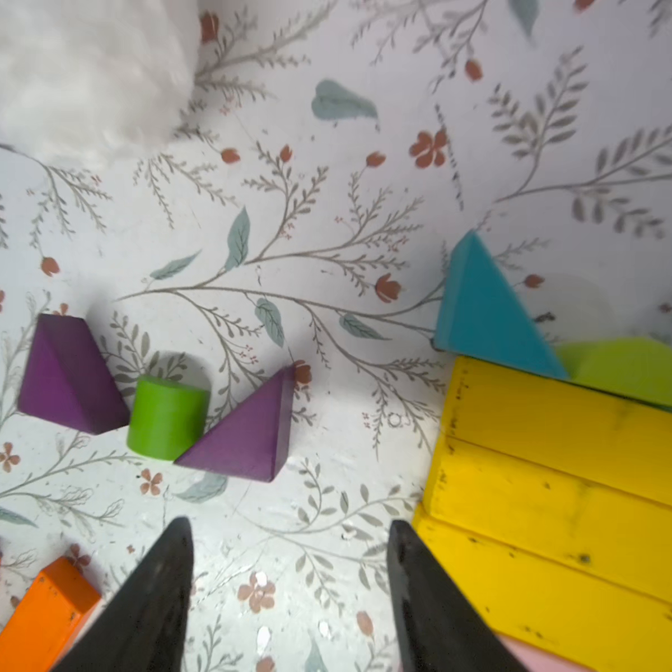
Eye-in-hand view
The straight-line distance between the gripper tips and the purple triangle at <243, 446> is 0.055 metres.
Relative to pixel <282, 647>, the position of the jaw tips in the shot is higher.
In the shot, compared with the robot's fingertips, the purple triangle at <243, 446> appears higher.
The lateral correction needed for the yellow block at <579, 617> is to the right.
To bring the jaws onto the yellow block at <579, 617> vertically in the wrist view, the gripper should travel 0.058 metres down.
